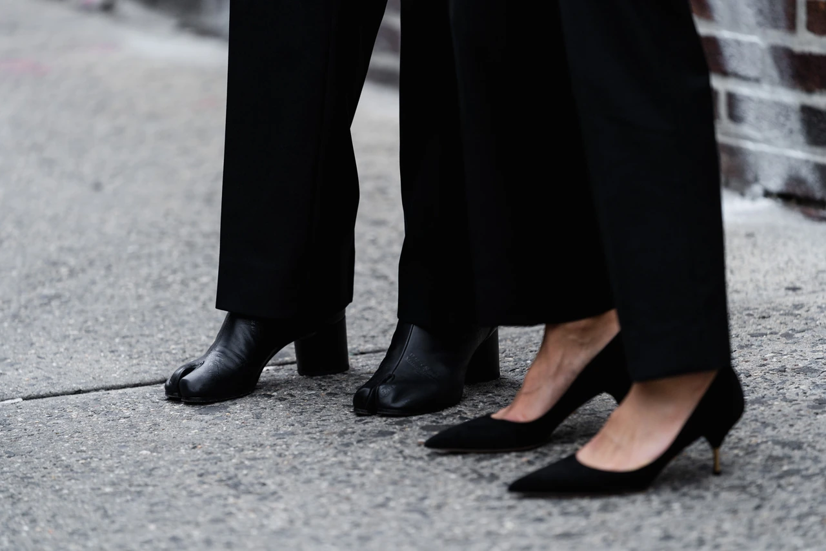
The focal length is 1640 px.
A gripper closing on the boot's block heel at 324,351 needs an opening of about 0.2 feet.
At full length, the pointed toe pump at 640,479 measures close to 0.7 feet.
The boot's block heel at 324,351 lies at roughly 6.1 feet from the camera.
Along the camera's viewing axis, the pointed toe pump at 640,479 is 4.6 feet out.
